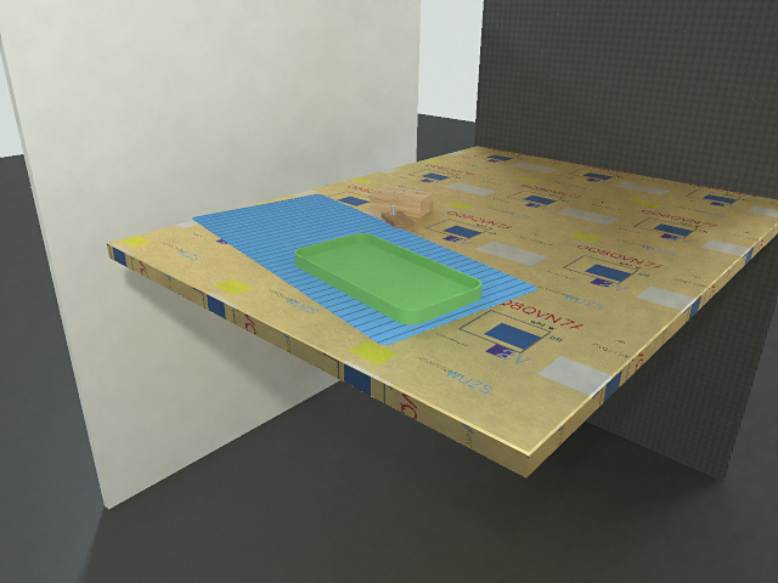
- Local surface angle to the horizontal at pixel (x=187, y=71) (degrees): 90
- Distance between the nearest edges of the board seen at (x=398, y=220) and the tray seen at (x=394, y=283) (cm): 9.6
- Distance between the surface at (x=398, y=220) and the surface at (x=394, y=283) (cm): 26.7
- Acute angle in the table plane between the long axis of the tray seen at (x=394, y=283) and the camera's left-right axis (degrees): 50
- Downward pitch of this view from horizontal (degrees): 25
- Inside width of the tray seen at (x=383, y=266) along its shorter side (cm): 13.9
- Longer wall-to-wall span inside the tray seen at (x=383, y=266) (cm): 26.8
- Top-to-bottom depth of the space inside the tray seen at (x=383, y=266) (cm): 1.6
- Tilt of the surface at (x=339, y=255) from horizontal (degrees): 0
